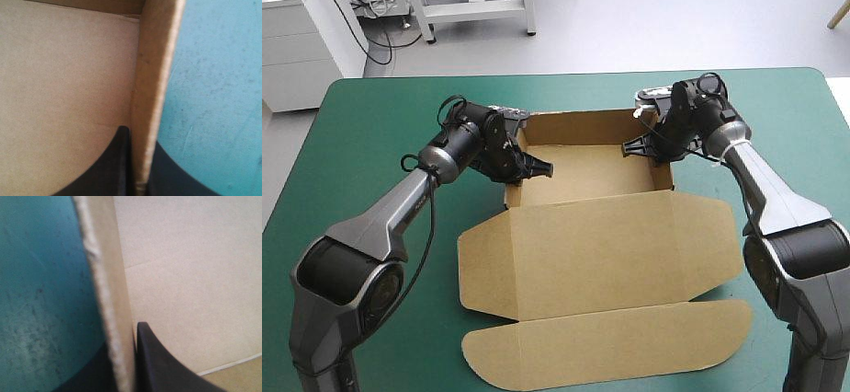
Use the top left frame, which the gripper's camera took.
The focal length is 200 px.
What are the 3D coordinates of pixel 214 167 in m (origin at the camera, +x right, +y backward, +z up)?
(0.081, -0.198, -0.077)

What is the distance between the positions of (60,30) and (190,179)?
157 mm

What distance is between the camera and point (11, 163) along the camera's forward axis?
0.185 meters

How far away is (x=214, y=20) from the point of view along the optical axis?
190 mm

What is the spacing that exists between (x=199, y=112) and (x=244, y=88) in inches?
1.86

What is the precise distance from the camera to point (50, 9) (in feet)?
0.578

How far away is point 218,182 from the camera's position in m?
0.199

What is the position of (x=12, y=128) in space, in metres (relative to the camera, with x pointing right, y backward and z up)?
(-0.105, -0.182, -0.036)

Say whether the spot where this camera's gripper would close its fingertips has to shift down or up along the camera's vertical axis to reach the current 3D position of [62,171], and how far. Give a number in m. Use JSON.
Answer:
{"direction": "down", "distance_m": 0.043}

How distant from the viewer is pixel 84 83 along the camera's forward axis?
0.179m

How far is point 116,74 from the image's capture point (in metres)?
0.179

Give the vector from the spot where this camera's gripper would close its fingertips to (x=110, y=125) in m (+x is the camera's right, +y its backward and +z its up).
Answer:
(-0.019, -0.059, -0.001)

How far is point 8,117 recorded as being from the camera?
0.595ft

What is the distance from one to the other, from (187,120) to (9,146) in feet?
0.542

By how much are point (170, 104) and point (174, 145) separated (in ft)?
0.134

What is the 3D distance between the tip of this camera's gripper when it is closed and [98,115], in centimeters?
6.6

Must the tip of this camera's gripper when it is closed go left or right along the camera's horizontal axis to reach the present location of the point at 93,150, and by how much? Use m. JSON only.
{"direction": "left", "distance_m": 0.035}

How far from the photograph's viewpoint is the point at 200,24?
190 mm

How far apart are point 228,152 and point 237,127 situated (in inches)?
0.99

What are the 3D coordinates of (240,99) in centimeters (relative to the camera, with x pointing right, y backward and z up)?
(10.3, -19.3, -1.0)

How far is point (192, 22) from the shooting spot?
191mm

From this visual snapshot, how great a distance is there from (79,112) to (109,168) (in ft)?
0.365
